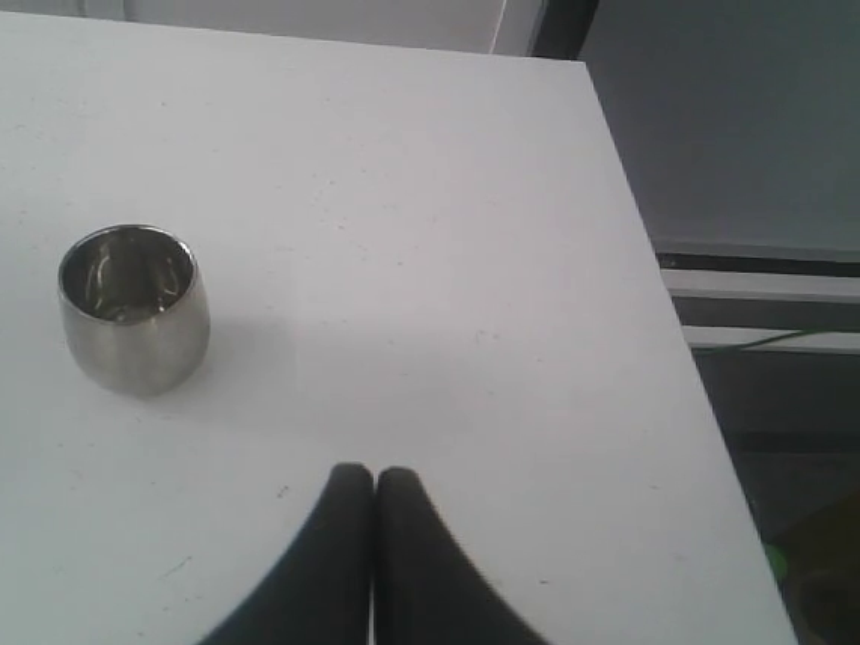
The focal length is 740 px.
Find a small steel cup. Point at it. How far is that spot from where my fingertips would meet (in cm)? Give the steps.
Where the fingertips would meet: pixel (372, 527), depth ~ 12.0 cm
Small steel cup: pixel (131, 287), depth ~ 41.8 cm
Forward = object depth - fingertip depth = 41.8 - 12.0 = 29.8 cm
Right of the fingertips ~ -13.6 cm
Down from the fingertips ~ -5.6 cm
Distance = sqrt(forward**2 + right**2 + down**2) = sqrt(29.8**2 + (-13.6)**2 + (-5.6)**2) = 33.2 cm
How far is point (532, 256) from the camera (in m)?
0.52
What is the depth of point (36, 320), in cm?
44.7
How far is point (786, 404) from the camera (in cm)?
148.1
